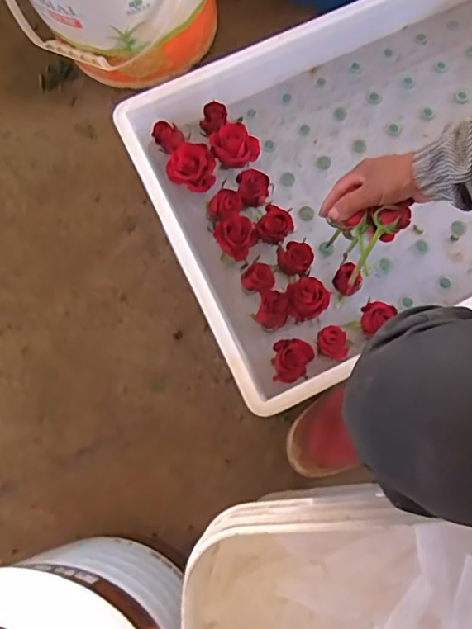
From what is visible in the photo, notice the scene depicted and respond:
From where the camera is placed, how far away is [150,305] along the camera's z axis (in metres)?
0.792

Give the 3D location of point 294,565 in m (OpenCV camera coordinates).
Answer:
(0.045, 0.185, 0.417)

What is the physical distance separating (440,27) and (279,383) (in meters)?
0.586

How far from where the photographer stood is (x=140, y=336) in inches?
29.97

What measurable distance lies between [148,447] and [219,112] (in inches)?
18.13

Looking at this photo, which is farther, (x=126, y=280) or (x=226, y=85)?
(x=126, y=280)

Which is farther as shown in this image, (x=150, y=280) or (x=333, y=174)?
(x=150, y=280)

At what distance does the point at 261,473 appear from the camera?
29.23 inches

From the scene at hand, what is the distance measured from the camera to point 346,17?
0.699 meters

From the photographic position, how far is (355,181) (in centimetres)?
58.4

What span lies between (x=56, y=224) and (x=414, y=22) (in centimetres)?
62.2

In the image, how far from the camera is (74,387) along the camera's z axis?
78.6cm

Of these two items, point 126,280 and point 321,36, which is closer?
point 321,36

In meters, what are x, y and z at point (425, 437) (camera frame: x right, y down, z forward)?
(0.094, 0.061, 0.265)

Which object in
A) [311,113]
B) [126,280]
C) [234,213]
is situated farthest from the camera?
[126,280]

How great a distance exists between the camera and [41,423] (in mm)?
778

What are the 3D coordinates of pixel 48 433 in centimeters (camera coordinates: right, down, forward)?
(-24.8, 15.7, 77.5)

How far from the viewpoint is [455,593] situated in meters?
0.386

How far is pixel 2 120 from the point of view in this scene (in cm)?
87.2

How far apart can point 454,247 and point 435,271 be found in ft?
0.142

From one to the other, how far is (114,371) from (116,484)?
14.9cm

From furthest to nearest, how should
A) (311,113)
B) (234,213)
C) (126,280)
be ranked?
(126,280)
(311,113)
(234,213)

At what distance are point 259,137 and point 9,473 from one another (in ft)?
1.840
